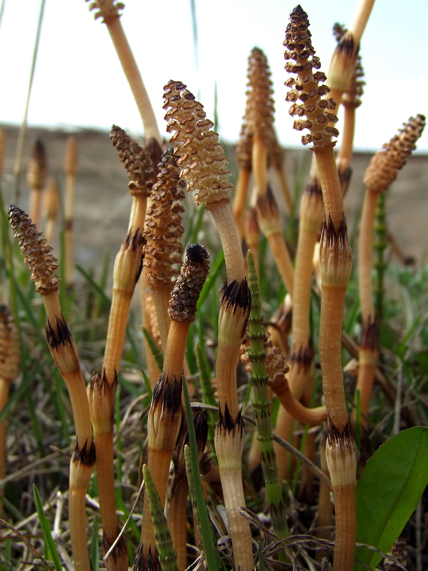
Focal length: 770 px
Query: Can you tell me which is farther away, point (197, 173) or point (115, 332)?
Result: Looks like point (115, 332).
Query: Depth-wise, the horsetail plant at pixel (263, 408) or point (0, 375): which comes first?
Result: Closer: the horsetail plant at pixel (263, 408)
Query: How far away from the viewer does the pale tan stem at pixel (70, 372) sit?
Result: Maybe 6.9 in.
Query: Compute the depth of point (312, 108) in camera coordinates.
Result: 6.0 in or so.
